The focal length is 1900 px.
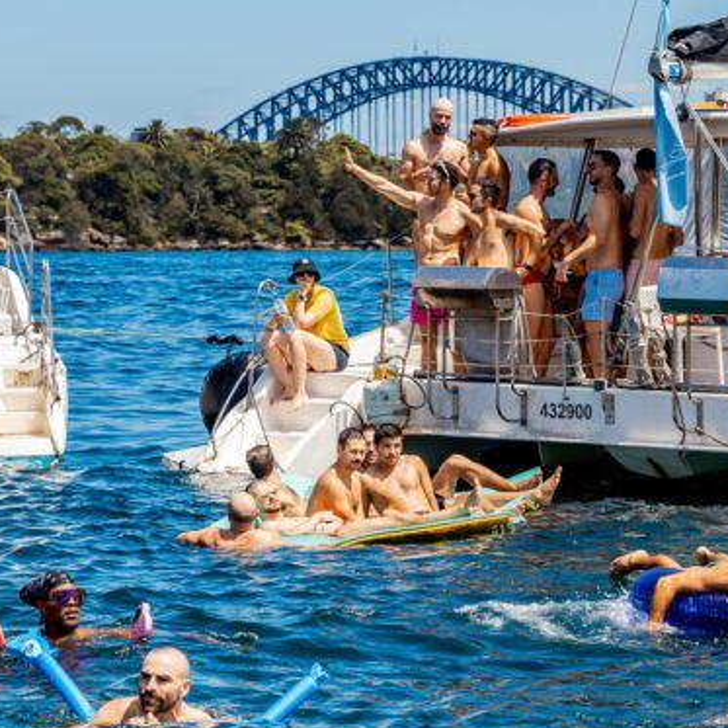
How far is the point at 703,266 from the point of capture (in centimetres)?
1463

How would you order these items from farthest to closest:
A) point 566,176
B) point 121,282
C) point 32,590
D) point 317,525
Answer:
point 121,282 > point 566,176 > point 317,525 > point 32,590

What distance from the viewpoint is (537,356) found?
1674 centimetres

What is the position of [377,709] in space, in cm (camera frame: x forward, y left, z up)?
(1044, -8, -188)

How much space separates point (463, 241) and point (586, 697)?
694 centimetres

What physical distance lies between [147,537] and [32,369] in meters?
4.65

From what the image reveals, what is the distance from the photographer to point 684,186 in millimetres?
14947

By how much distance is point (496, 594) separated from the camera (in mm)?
12992

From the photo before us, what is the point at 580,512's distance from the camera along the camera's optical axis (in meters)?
16.0

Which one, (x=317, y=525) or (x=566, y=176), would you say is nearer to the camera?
(x=317, y=525)

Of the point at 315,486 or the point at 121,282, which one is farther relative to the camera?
the point at 121,282

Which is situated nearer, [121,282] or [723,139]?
[723,139]

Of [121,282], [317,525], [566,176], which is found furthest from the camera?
[121,282]

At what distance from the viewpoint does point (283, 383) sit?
1794cm

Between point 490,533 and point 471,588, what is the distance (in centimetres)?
185

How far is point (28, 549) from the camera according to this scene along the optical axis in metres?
15.1

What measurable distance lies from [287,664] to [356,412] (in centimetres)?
552

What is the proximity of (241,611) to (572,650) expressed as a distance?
245cm

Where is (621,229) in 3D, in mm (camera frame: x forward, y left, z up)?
(16256, -2211, 1155)

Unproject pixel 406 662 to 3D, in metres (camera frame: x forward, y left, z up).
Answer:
(11.41, -0.26, -1.78)

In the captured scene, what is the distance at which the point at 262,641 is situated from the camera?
472 inches

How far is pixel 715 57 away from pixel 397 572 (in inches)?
218

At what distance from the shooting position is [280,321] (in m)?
17.9
